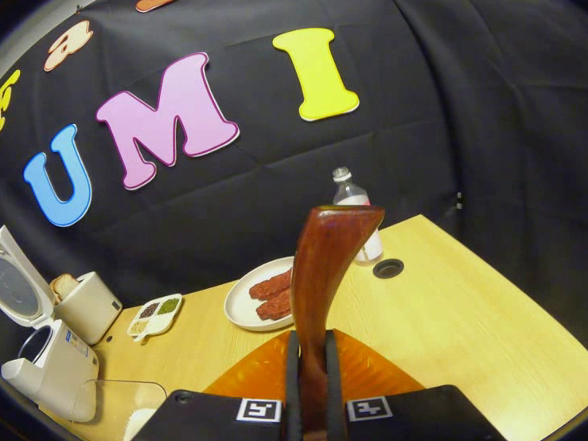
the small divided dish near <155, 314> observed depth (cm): 50.5
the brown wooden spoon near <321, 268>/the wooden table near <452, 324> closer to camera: brown wooden spoon
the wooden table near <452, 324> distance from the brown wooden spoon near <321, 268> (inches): 9.9
